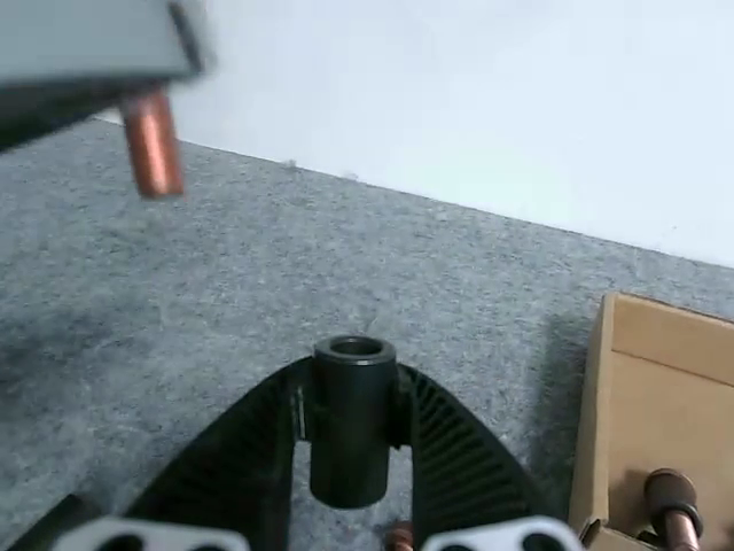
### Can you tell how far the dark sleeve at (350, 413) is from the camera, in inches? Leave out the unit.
4.6

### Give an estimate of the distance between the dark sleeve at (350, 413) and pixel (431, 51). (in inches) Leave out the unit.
14.0

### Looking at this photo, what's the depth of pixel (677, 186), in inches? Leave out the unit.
15.8

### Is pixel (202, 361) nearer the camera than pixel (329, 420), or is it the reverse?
pixel (329, 420)

